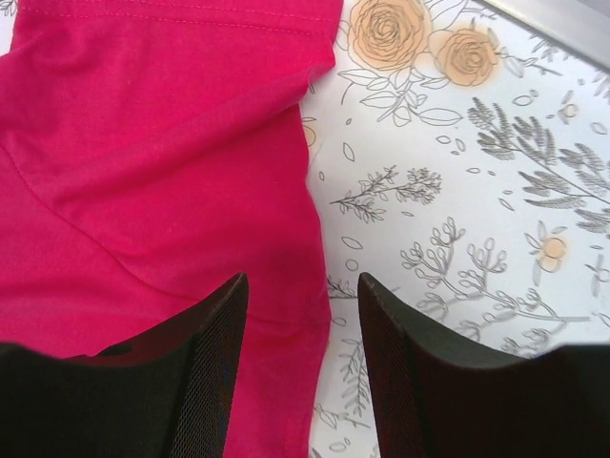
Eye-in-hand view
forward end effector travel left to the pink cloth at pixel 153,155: 6.7 centimeters.
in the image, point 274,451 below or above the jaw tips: Below.
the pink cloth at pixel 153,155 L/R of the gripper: Left.
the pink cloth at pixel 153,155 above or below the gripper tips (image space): Above.
